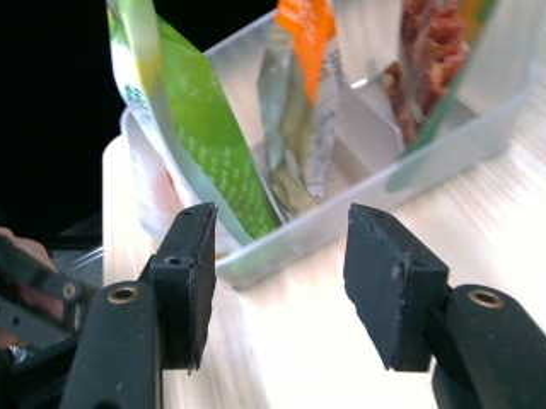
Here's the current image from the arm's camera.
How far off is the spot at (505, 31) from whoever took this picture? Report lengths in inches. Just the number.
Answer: 8.7
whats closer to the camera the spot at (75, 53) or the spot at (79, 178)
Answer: spot at (75, 53)
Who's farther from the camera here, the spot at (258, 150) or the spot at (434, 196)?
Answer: spot at (258, 150)
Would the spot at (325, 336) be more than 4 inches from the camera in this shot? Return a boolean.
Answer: True
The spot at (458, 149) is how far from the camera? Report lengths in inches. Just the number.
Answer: 8.7
